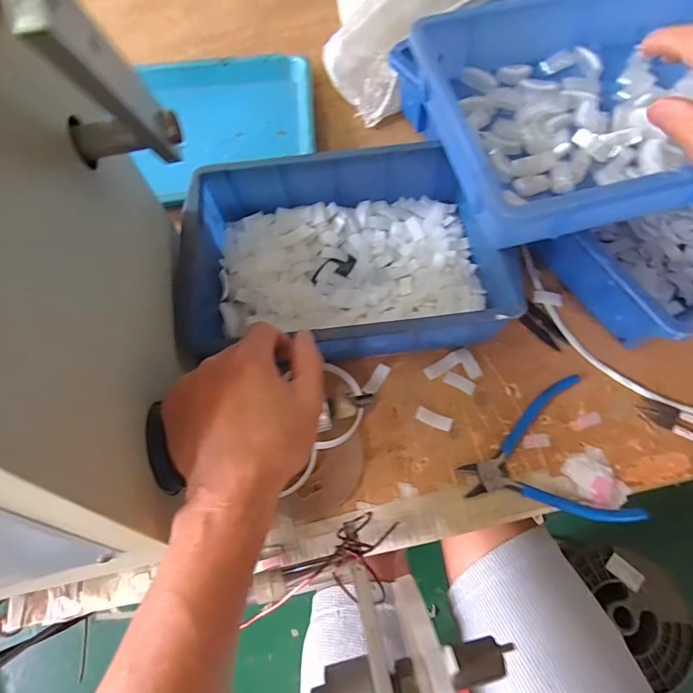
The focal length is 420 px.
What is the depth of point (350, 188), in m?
0.382
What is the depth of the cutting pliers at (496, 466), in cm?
37.1
